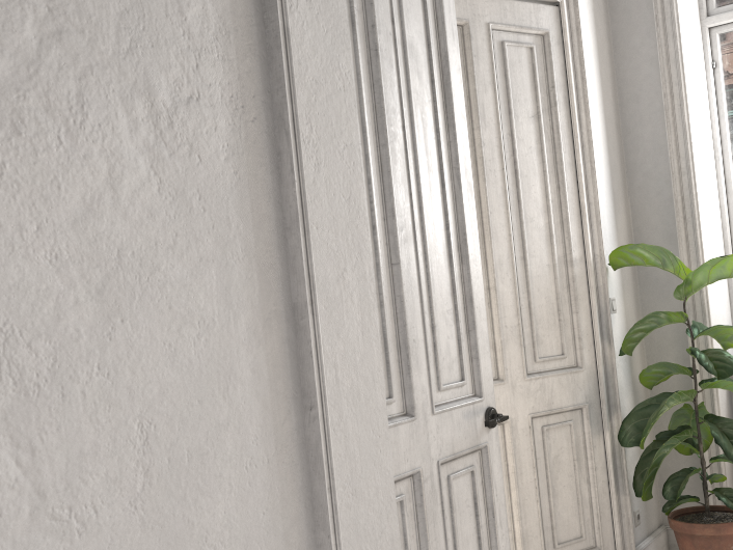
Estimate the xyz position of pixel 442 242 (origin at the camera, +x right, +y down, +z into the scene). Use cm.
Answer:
(27, -12, 331)

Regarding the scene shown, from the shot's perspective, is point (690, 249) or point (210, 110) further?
point (690, 249)

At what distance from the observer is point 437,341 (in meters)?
3.18

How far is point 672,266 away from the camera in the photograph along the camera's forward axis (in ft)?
14.5

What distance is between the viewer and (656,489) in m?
4.89

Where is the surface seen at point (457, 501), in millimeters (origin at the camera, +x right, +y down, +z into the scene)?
(318, 795, 3194)

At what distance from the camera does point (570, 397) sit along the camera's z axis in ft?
14.0

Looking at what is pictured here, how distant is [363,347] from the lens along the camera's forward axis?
2.75 m

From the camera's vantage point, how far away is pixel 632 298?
16.0 ft

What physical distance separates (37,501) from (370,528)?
115cm

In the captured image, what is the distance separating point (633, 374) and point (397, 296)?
2.25 m

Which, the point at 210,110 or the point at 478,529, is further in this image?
the point at 478,529

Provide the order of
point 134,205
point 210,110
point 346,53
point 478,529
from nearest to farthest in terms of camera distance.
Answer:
point 134,205
point 210,110
point 346,53
point 478,529

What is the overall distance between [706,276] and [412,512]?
214 cm

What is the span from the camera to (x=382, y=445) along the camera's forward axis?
9.11ft

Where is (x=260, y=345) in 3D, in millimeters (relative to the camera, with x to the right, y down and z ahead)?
(-273, 180, 2364)

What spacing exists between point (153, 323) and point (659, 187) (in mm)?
3537

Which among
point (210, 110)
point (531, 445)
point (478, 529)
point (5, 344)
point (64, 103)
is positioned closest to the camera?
point (5, 344)

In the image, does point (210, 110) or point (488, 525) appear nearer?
point (210, 110)

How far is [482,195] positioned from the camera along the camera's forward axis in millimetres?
4094

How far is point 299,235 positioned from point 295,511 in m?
0.73

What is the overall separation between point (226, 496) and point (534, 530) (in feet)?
7.34

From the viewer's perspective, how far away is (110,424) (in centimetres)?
194
